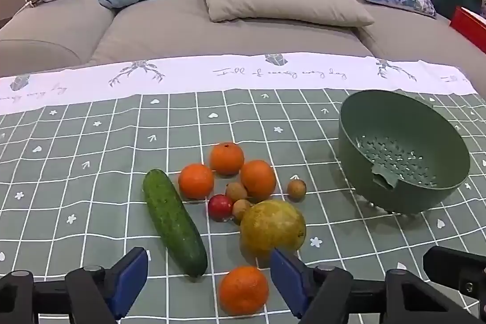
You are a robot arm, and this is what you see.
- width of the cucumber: 40 mm.
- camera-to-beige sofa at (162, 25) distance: 811 mm.
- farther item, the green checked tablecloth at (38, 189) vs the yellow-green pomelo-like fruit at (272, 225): The green checked tablecloth.
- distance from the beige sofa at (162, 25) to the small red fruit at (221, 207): 633 mm.
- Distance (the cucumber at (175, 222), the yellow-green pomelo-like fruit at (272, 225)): 100 mm.
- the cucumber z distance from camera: 339 mm.
